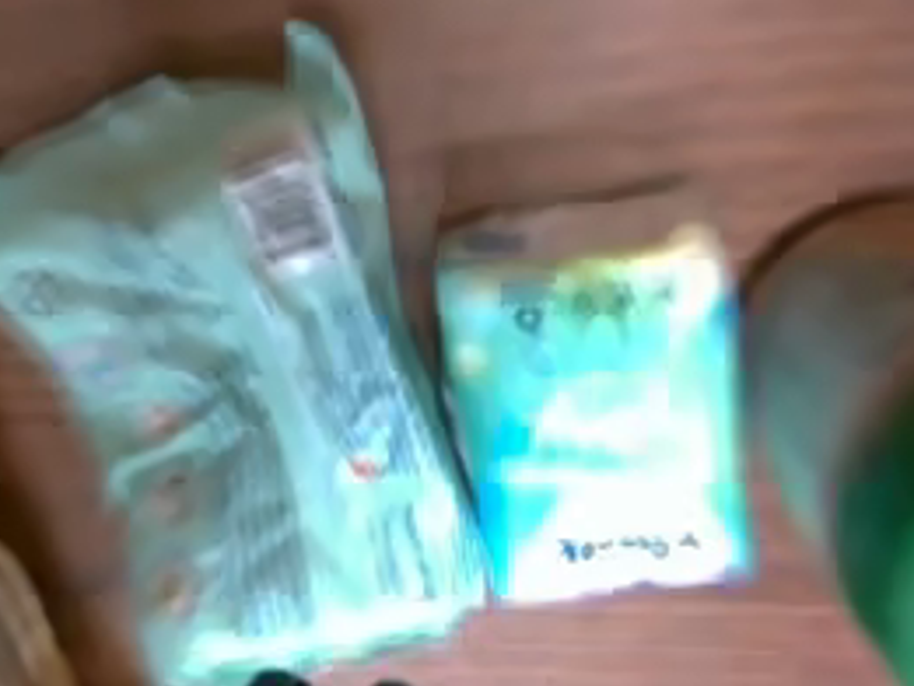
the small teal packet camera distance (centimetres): 20.9
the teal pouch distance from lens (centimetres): 21.3
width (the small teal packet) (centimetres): 5.3
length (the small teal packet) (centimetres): 7.7
